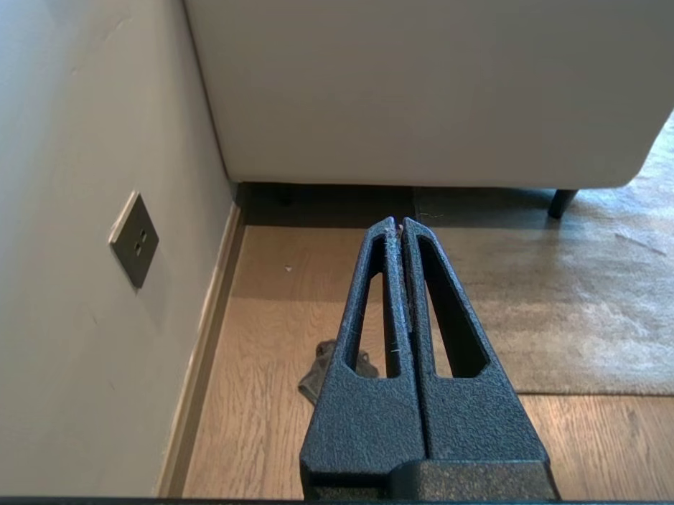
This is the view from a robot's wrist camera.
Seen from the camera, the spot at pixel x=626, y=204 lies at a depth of forty-five inches.
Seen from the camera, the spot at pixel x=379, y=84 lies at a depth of thirty-two inches.
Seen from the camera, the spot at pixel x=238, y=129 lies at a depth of thirty-five inches.
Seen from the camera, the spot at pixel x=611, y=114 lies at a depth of thirty-three inches.
